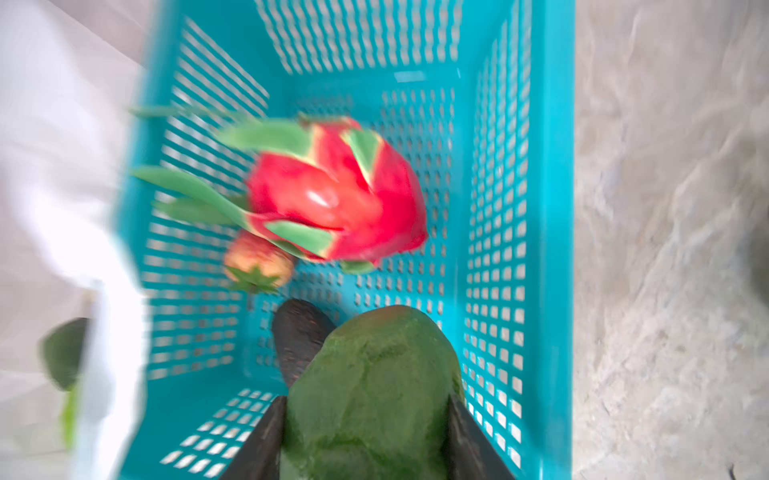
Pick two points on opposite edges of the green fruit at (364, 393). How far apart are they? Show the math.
Physical span ≈ 5.7 cm
Endpoints: (289, 393), (462, 393)
Span in pixels = 462 − 289 = 173 px
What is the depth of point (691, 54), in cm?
21.1
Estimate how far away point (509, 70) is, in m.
0.172
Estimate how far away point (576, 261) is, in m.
0.210
